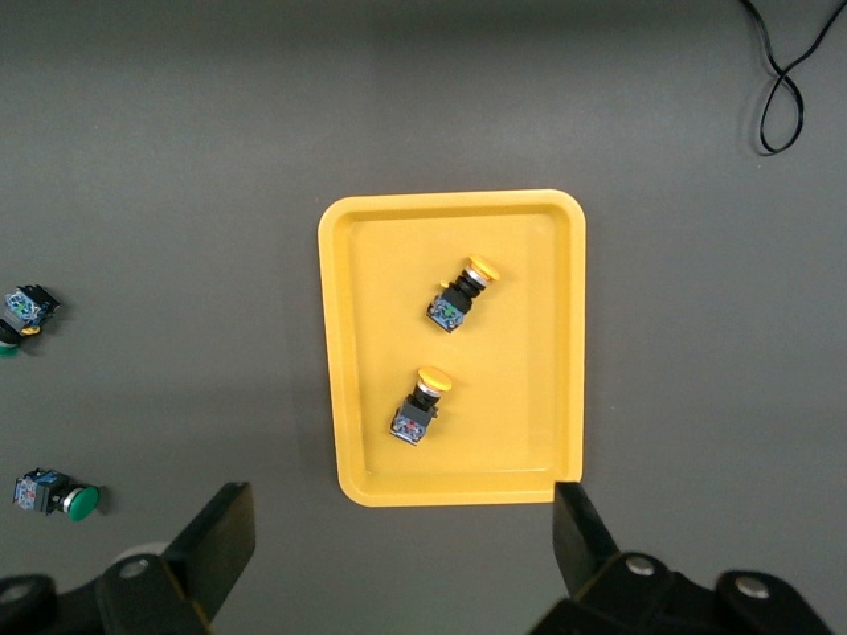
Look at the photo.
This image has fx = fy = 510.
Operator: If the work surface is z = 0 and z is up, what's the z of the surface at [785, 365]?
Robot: Roughly 0.000 meters.
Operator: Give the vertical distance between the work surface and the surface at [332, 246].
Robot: Roughly 0.029 meters.
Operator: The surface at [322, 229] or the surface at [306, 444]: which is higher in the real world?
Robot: The surface at [322, 229].
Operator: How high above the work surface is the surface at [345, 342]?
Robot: Roughly 0.017 meters.
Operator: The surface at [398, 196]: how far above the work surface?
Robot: Roughly 0.022 meters.
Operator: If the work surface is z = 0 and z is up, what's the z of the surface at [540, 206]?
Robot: Roughly 0.017 meters.
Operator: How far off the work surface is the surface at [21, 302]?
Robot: Roughly 0.025 meters.
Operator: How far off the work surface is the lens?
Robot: Roughly 0.546 meters.
